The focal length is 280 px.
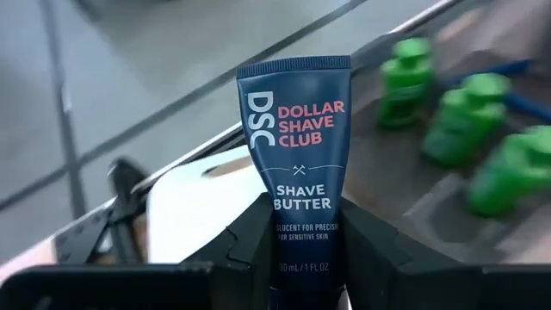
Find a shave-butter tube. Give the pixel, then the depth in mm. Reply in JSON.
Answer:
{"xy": [299, 164], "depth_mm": 88}

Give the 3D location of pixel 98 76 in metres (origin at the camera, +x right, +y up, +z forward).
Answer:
(-1.247, 0.569, 1.919)

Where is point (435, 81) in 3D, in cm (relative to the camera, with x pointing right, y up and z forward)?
(18.4, 8.9, 32.3)

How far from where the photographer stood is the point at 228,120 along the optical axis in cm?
147.9

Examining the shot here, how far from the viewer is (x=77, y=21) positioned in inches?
92.42

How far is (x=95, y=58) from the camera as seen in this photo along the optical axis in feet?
6.669

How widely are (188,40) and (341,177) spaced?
211.5 centimetres

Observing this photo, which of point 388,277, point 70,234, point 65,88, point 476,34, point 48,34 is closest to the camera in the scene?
point 388,277

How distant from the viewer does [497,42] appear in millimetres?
331

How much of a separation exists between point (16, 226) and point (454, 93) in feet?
6.309

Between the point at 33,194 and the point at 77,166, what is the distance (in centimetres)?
26.1

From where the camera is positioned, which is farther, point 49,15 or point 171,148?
point 49,15

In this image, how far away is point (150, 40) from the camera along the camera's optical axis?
6.624ft

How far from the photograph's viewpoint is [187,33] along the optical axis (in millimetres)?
1974

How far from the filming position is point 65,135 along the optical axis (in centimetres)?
167.6

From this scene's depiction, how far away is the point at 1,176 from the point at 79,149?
488mm

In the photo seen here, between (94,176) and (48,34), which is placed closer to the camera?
(94,176)

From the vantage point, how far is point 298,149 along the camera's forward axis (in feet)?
0.288
